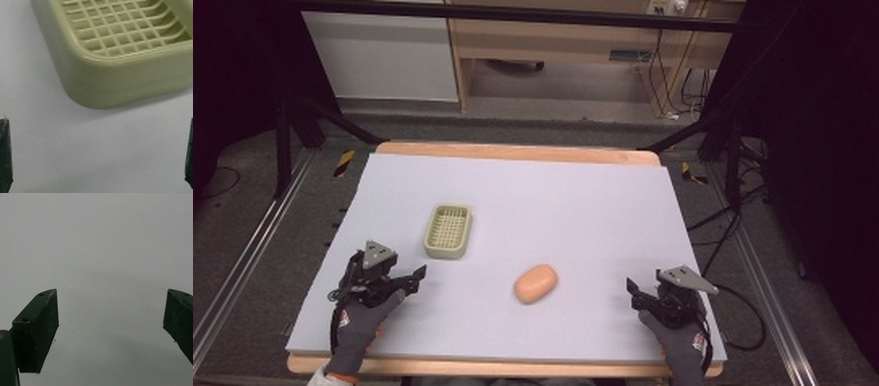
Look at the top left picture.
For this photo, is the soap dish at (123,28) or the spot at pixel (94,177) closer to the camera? The spot at pixel (94,177)
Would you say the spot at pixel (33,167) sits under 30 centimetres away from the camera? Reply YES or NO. YES
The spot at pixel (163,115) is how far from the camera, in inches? Roughly 6.4 inches
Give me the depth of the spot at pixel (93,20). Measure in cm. Roughly 18.3 centimetres
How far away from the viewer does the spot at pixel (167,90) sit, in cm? Roughly 17.1 centimetres
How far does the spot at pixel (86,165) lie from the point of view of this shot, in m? Roughly 0.138 metres
